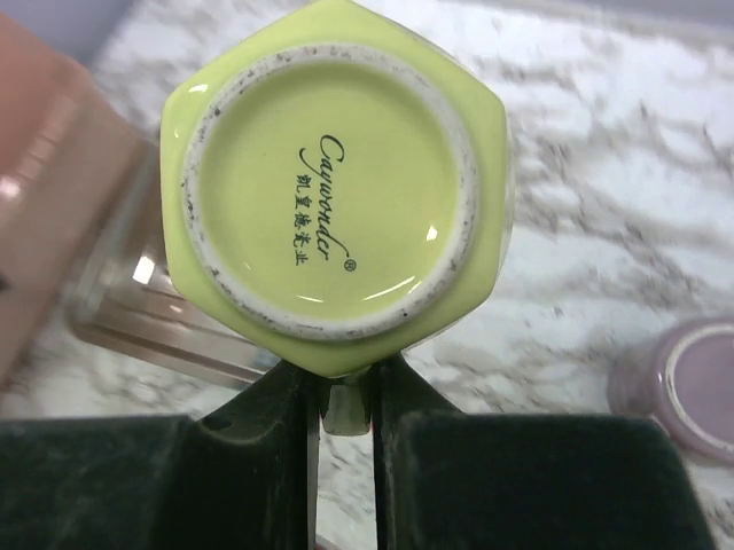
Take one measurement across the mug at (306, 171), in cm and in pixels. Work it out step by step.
Real size ≈ 6.3 cm
Edge pixels: (172, 95), (494, 279)
Size in pixels = sqrt((494 - 172)^2 + (279 - 95)^2) = 371 px
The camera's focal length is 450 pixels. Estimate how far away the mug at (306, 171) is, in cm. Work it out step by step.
Depth = focal length * real size / size in pixels = 450 * 6.3 / 371 = 7.6 cm
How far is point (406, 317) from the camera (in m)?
0.07
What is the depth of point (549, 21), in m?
0.45
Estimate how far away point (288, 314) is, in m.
0.07
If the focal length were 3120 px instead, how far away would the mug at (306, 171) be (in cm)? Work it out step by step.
Depth = focal length * real size / size in pixels = 3120 * 6.3 / 371 = 53.0 cm
